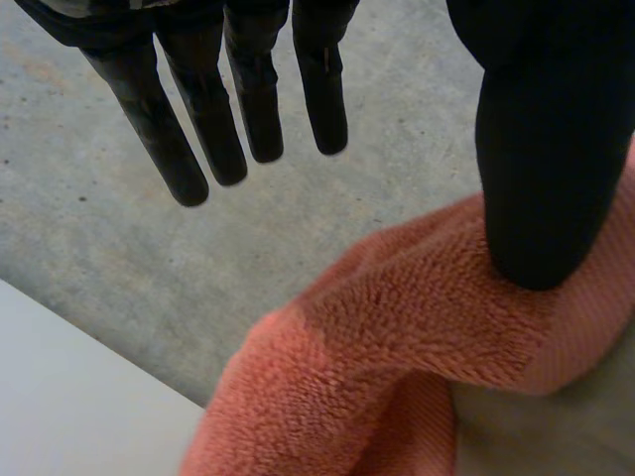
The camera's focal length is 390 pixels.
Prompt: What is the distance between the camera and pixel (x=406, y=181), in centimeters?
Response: 47.0 cm.

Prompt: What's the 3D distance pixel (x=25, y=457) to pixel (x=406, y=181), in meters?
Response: 0.481 m.

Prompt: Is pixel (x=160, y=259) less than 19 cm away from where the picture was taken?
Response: No.

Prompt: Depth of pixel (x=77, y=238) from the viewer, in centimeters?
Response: 44.0 cm.

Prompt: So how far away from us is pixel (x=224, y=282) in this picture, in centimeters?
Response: 45.1 cm.

